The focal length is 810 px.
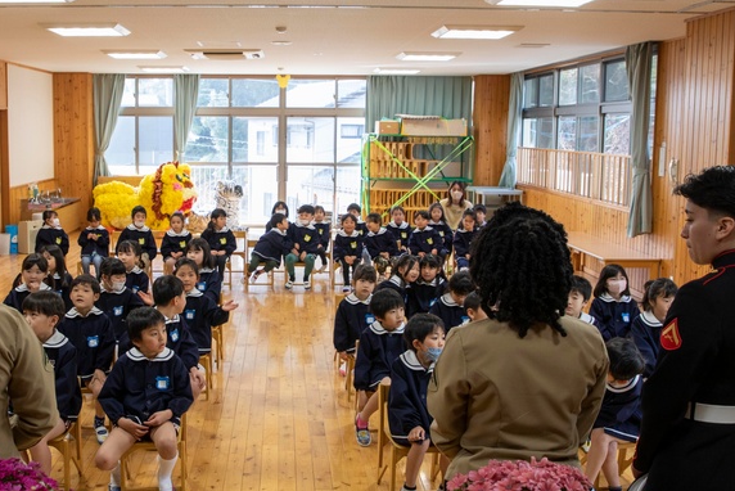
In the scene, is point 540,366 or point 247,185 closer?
point 540,366

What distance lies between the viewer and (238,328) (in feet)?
24.7

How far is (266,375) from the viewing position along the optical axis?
20.0 ft

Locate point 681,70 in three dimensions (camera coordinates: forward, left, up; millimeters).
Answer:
(8099, -2982, 1686)

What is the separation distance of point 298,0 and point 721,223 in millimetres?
4351

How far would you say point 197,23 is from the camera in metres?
7.01

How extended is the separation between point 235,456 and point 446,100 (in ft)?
35.1

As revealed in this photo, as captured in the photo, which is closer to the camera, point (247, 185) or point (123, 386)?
point (123, 386)

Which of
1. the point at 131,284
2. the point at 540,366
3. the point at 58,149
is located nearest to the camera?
the point at 540,366

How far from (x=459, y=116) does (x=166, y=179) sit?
19.0ft

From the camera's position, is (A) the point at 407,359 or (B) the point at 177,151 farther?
(B) the point at 177,151

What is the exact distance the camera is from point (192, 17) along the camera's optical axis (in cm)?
660

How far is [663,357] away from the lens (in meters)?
2.12

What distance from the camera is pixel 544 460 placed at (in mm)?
1633

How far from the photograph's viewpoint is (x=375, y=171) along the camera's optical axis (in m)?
13.7

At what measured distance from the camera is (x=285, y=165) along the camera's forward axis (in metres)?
14.7

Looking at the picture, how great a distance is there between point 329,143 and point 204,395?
31.8 ft

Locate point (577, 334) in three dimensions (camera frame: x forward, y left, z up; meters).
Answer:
(2.03, -0.50, -0.21)

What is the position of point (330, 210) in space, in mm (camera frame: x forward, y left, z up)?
(14741, 687, 646)

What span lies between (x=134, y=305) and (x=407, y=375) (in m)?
2.29

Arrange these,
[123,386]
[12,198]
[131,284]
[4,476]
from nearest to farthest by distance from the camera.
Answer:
[4,476]
[123,386]
[131,284]
[12,198]

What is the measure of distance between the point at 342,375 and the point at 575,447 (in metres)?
4.10

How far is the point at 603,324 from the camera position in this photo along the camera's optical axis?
5196 millimetres
